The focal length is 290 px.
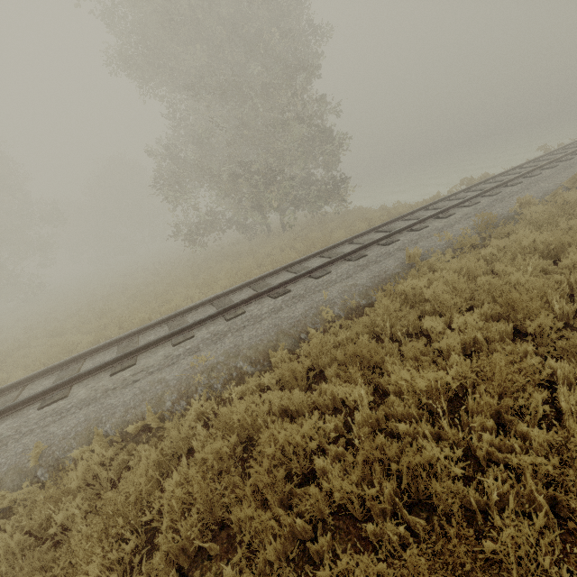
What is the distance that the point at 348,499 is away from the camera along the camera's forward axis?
9.71ft

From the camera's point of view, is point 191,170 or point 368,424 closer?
point 368,424

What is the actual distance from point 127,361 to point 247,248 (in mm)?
13647

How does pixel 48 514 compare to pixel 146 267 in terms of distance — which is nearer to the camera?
pixel 48 514

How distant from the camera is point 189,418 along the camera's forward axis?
4.76m

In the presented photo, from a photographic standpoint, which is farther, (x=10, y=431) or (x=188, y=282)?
(x=188, y=282)

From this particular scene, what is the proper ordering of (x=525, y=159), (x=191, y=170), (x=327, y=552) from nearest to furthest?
(x=327, y=552), (x=191, y=170), (x=525, y=159)

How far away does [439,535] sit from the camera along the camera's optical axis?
2484 millimetres

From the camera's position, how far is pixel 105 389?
6020 mm

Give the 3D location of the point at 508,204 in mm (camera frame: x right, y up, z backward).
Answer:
(7754, 2965, -10148)

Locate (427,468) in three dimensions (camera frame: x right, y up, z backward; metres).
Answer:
(1.31, -1.70, -2.72)

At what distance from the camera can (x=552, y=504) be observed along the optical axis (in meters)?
2.58

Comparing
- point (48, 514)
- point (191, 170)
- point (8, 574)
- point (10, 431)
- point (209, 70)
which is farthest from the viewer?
point (191, 170)

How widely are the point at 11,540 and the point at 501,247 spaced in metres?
10.2

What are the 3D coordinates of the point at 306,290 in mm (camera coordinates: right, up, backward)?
(501, -61, -7828)

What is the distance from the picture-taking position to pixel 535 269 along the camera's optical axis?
6113 millimetres

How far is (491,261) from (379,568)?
7302mm

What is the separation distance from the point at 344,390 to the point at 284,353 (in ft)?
6.02

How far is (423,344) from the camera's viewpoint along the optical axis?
15.8ft

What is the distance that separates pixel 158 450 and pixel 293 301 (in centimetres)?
448

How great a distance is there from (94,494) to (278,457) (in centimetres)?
291

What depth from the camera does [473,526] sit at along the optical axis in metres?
2.65
